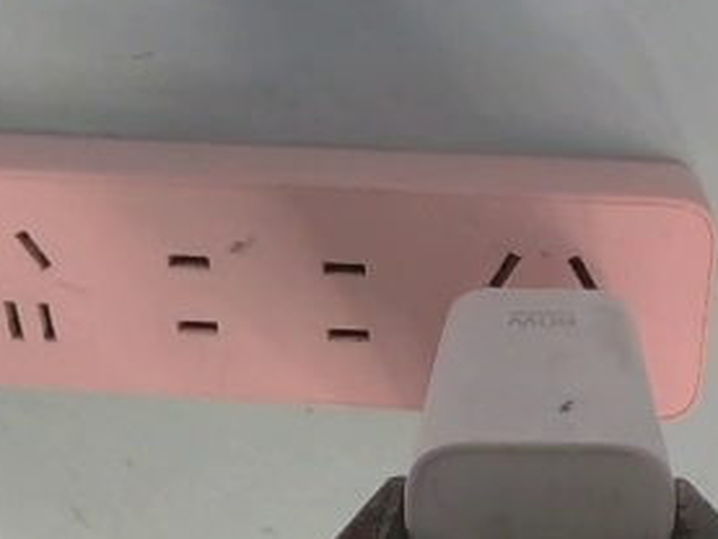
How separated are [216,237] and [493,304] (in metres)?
0.056

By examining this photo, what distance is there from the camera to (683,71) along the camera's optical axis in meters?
0.183

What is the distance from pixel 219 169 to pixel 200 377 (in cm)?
3.9

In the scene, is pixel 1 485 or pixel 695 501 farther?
pixel 1 485

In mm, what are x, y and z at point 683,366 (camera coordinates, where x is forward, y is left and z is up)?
(178, -59, -17)

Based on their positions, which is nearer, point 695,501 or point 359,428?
point 695,501

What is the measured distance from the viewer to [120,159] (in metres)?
0.197

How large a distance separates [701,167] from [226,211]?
0.288 feet

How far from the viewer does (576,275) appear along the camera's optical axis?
0.581 feet

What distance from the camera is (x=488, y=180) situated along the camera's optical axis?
0.182m

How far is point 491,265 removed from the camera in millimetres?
179

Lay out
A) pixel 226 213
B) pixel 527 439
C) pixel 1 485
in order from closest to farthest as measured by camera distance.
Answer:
pixel 527 439 → pixel 226 213 → pixel 1 485

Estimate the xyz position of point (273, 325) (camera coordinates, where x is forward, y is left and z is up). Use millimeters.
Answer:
(190, 15, -10)

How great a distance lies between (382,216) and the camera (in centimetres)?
18.0

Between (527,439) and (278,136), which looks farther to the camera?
(278,136)

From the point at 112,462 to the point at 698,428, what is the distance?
0.442ft

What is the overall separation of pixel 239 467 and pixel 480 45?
111 mm

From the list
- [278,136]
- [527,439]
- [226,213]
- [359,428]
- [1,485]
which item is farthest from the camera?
[1,485]

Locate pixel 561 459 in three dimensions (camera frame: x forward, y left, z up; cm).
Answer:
(11.0, -2.2, -2.1)

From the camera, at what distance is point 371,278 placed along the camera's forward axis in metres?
0.184

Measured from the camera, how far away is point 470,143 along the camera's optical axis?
0.650 feet

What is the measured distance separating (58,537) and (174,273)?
4.00 inches

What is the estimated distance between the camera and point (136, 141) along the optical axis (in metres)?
0.212
